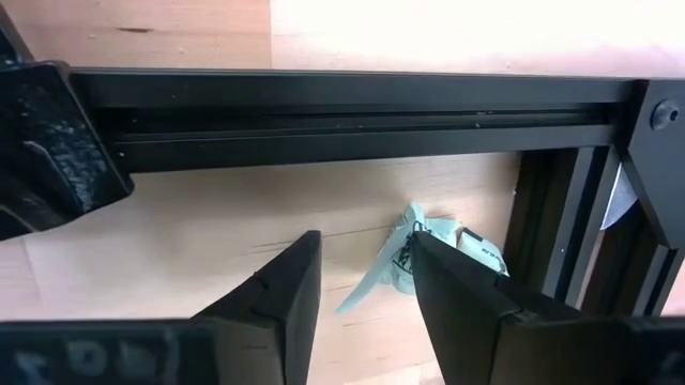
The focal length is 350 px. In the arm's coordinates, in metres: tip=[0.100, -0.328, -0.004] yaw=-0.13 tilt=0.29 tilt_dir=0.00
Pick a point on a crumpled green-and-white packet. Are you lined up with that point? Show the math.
Crumpled green-and-white packet: at (394, 274)
Spot straight below the gripper: (365, 241)
Error right in the picture ≈ 0.011 m
Error up in the picture ≈ -0.014 m
Picture right, in the arm's axes = (cos(yaw), sin(yaw)) = (cos(-0.13), sin(-0.13)) = (0.992, -0.130)
Picture up, in the arm's axes = (-sin(yaw), cos(yaw)) = (0.130, 0.992)
Move = error right × picture right + error up × picture up = 0.011 × (0.992, -0.130) + (-0.014) × (0.130, 0.992) = (0.009, -0.015) m
Goal = tip + move = (0.100, -0.328) + (0.009, -0.015) = (0.109, -0.343) m
Length of the move = √(0.009² + (-0.015)²) = 0.017 m
Lined up (within 0.02 m)? 0.017 < 0.02, so yes
